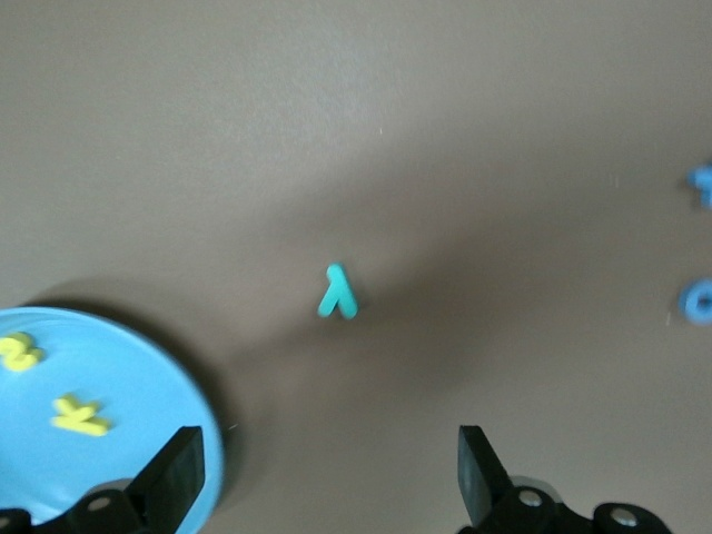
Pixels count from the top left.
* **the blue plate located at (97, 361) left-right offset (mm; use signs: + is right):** -158
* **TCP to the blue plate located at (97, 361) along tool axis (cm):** 11
